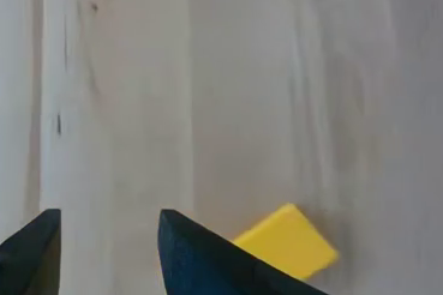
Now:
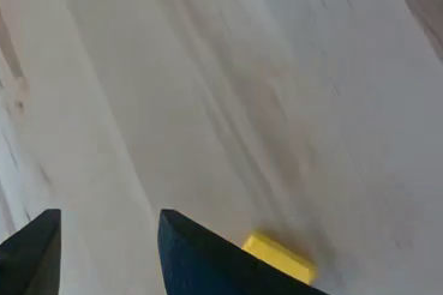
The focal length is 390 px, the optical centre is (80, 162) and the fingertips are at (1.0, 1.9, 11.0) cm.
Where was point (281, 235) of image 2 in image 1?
[313, 213]
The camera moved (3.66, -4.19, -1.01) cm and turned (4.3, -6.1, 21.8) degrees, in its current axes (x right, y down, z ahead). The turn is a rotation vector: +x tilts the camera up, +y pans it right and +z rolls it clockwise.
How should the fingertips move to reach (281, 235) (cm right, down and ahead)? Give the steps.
Same point in image 1: (313, 213)
Lens distortion: small
Corrected for the turn = (313, 213) rotated by (-4.3, 6.1, -21.8) degrees = (382, 141)
Disparity in x = 382 - 281 = 101 px
Pixels from centre = 382 - 80 = 302 px
Depth = (focal length * move right - pixels from centre * move ahead) / disparity = (390 * 3.66 - 302 * (-1.01)) / 101 = (1427.4 - (-305.02)) / 101 = 1732.42 / 101 = 17.2 cm
Right of the camera = (x - centre x) * depth / focal length = (281 - 80) * 17.2 / 390 = 8.9 cm
Down from the camera = (y - centre y) * depth / focal length = (235 - 162) * 17.2 / 390 = 3.2 cm
From the fingertips = (right, down, depth) - fingertips = (8.9, 3.2, 17.2) - (1.0, 1.9, 11.0) = (7.9, 1.3, 6.2) cm
Between the fingers? no
